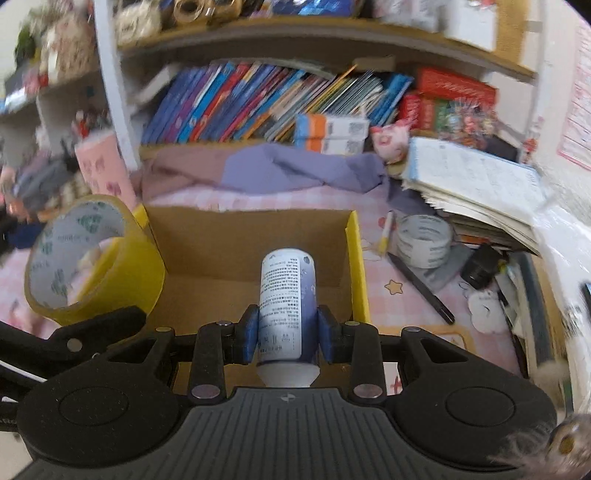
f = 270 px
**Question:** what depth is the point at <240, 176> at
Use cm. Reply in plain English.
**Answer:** Looking through the camera, the point at <240, 176> is about 50.4 centimeters away.

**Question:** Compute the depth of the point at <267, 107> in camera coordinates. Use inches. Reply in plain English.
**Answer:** From where the picture was taken, the point at <267, 107> is about 22.1 inches away.

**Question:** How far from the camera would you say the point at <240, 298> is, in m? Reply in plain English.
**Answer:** The point at <240, 298> sits 0.335 meters from the camera.

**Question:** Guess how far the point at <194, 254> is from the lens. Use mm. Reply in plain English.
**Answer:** From the lens, the point at <194, 254> is about 327 millimeters away.

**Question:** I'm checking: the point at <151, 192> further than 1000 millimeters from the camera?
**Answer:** No

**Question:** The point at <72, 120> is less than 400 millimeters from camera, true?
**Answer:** No

